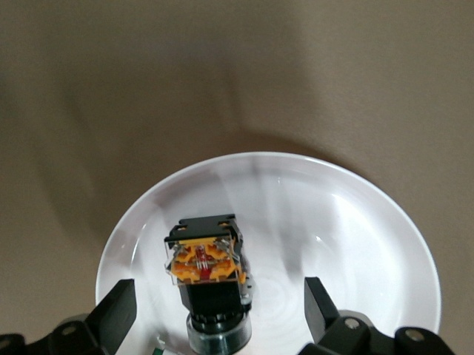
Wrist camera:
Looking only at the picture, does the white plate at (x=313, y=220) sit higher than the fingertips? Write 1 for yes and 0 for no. 1
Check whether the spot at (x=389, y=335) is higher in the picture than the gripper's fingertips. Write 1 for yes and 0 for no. 0
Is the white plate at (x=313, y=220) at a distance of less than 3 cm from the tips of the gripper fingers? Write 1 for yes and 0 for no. 0
